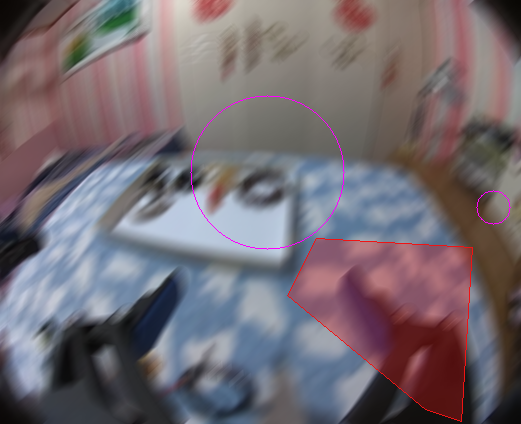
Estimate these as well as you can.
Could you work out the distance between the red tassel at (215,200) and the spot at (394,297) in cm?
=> 33.0 cm
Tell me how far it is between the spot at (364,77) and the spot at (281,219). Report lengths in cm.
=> 106.9 cm
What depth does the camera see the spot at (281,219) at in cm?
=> 32.9 cm
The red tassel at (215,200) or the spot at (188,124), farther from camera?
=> The spot at (188,124)
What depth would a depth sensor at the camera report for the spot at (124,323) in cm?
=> 5.6 cm
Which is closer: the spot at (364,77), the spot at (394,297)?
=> The spot at (394,297)
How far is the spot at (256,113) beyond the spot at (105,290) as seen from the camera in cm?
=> 82.8 cm
